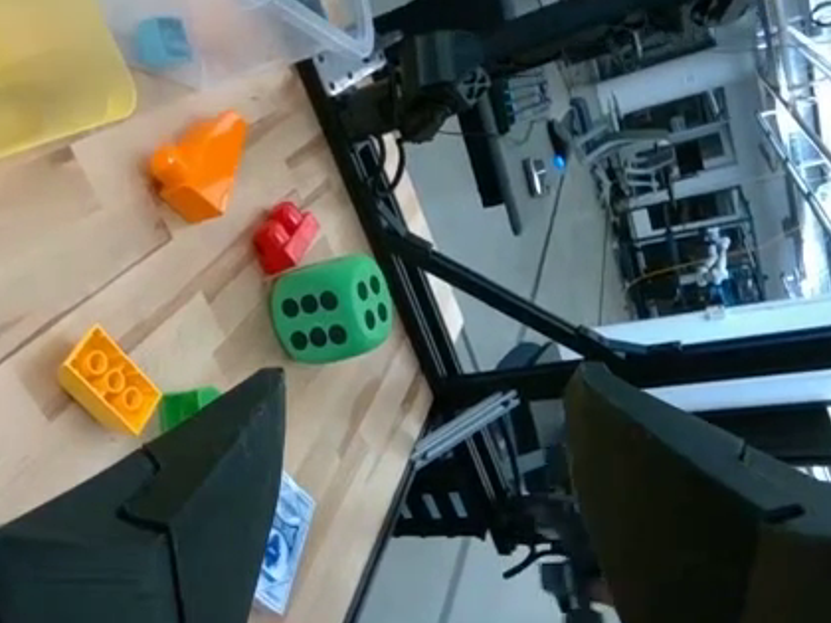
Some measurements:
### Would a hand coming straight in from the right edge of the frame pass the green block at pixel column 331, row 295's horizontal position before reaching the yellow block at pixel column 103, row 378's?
Yes.

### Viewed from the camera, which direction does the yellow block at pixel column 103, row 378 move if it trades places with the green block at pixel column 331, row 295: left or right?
Right.

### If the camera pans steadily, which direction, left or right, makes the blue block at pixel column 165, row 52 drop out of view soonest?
Right.

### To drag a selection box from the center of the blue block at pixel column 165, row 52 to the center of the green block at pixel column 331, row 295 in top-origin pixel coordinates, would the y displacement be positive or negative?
Positive.

